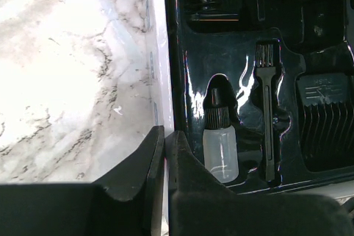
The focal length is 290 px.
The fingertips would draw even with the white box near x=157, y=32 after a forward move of 4.3 cm.
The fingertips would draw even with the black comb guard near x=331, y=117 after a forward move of 2.6 cm.
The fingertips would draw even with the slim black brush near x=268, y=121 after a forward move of 1.9 cm.
